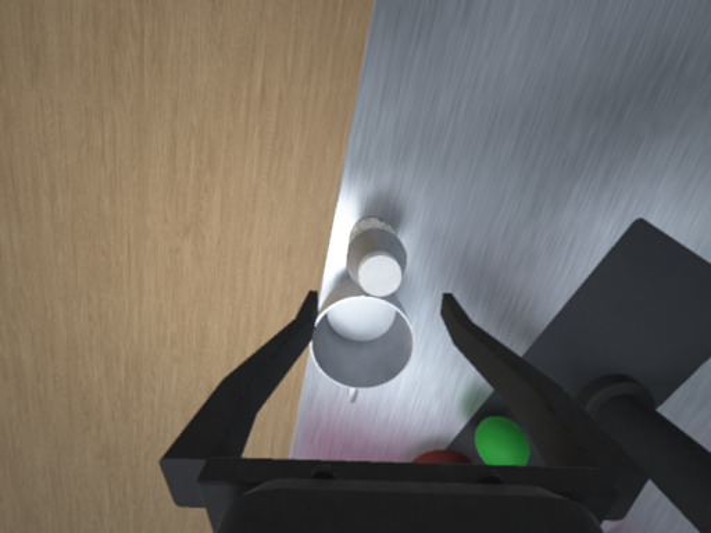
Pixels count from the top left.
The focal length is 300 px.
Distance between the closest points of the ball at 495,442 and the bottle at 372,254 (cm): 25.1
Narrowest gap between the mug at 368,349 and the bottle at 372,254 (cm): 1.0
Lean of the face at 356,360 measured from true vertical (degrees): 5
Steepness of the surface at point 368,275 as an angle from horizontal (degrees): 1
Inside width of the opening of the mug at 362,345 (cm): 9.5
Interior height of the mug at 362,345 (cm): 7.8
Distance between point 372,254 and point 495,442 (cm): 30.7
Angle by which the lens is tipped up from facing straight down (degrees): 16
